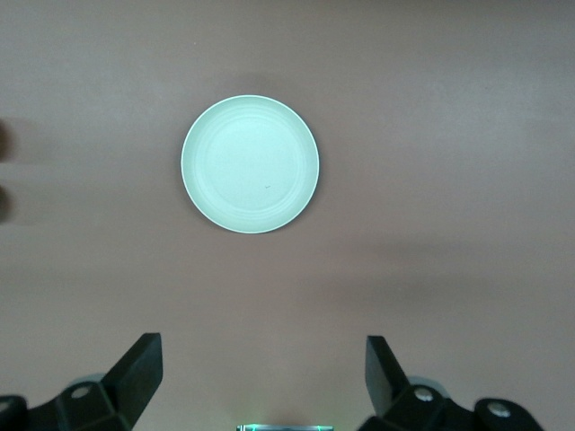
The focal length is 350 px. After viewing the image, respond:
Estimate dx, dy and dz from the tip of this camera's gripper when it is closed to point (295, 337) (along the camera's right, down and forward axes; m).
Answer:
(0.021, 0.165, 0.485)

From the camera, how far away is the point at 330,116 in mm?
585

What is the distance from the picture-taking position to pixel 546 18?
22.55 inches

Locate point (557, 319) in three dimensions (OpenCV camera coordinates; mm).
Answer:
(519, 198, 667)

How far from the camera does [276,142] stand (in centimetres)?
58.1

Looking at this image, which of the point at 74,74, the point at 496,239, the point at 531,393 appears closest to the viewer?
the point at 74,74

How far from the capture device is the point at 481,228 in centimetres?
63.0

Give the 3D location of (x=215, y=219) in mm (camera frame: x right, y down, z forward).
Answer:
(-126, 4, 589)

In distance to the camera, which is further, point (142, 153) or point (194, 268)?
point (194, 268)

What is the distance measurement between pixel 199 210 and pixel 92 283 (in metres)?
0.24

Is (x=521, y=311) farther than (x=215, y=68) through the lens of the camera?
Yes

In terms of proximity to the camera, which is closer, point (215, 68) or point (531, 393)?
point (215, 68)

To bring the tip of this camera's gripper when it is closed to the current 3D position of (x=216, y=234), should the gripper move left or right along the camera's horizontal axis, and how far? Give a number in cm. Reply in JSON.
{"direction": "left", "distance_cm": 11.7}

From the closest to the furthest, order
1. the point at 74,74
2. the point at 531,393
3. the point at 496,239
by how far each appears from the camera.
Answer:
the point at 74,74 → the point at 496,239 → the point at 531,393

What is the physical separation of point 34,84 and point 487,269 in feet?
2.77

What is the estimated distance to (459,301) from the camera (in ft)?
2.14

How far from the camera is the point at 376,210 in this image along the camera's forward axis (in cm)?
61.6

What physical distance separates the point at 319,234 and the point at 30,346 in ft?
1.85

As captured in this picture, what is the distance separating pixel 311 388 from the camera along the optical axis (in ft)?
2.19

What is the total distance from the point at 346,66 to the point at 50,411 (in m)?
0.58

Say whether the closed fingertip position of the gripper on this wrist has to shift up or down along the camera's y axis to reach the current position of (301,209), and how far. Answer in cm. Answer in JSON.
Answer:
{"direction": "up", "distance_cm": 7.2}

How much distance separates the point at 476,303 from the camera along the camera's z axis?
2.145 feet

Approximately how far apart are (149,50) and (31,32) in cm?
18.1

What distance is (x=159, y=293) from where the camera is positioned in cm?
62.3

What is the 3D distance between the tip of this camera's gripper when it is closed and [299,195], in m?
0.44

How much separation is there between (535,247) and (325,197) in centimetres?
40.7

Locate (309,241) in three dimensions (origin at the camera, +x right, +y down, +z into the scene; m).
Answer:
(0.035, 0.045, 0.619)
